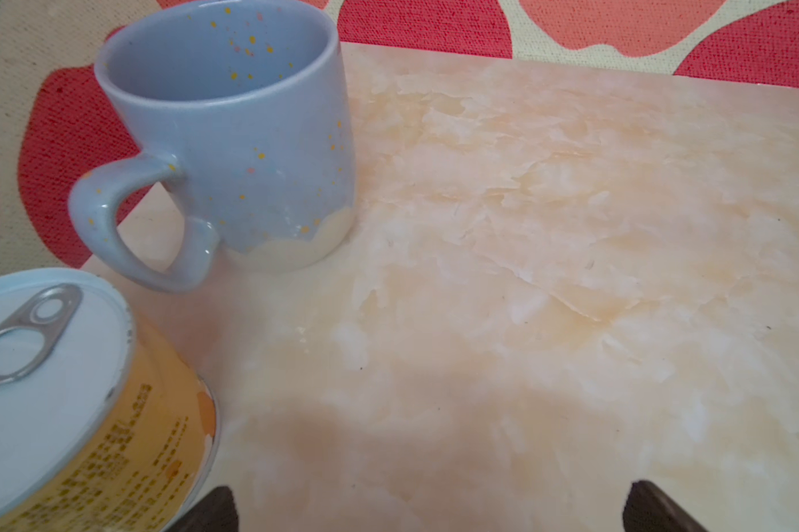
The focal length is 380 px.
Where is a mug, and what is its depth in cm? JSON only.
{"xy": [220, 78], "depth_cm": 19.2}
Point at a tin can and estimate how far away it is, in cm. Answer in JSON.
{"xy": [52, 416], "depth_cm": 10.1}
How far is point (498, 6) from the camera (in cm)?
35.5
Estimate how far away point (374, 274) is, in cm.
20.5
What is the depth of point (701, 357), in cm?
17.8
